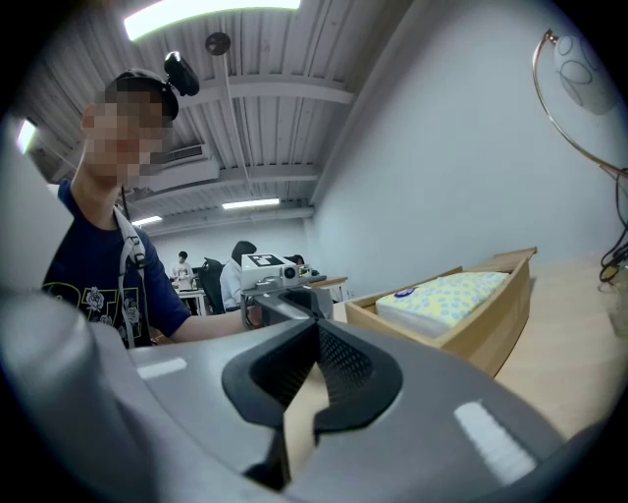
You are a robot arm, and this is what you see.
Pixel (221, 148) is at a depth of 1.97m.
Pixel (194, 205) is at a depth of 3.16m.
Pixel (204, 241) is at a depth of 3.66m.
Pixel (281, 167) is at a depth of 2.75m.
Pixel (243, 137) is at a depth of 1.90m.
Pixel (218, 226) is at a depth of 3.84m.
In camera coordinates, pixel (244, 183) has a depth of 2.60m.
